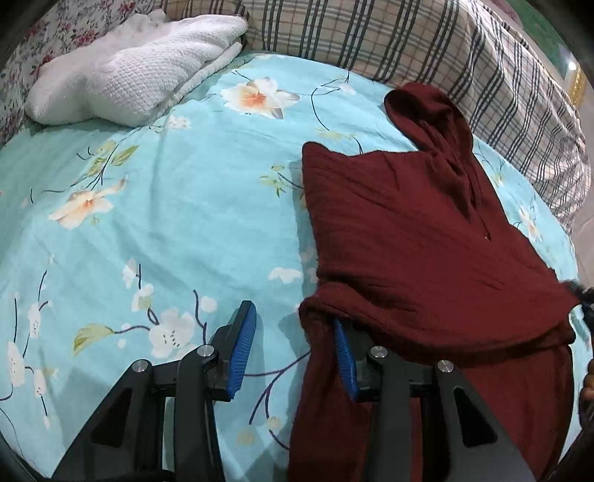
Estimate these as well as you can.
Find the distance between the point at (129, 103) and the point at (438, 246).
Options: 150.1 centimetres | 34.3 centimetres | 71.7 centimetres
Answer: 34.3 centimetres
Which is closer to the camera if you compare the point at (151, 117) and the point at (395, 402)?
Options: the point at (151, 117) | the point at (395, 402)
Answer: the point at (395, 402)
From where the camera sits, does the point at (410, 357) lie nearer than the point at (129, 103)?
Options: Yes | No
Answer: Yes
